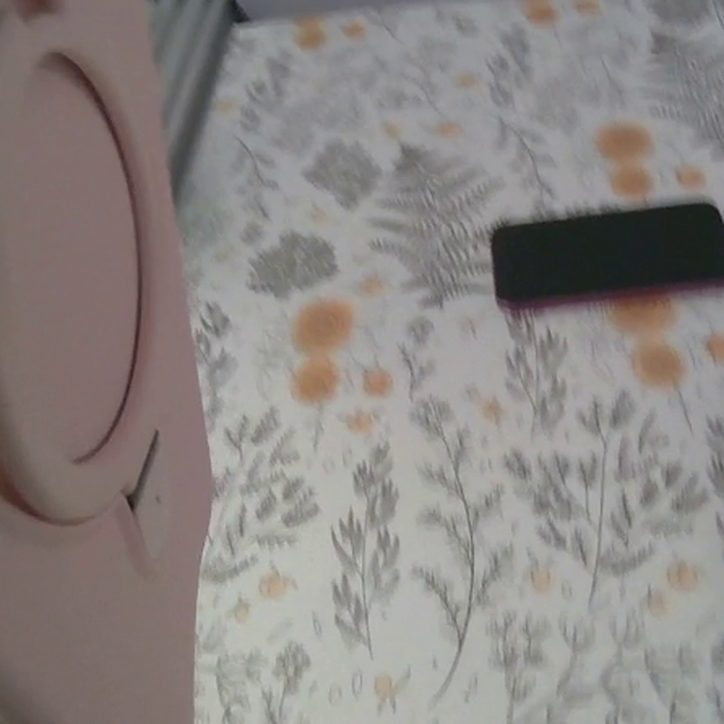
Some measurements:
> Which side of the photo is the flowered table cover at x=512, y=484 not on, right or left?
Left.
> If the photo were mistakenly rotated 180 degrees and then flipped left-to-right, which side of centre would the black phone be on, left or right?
Right.
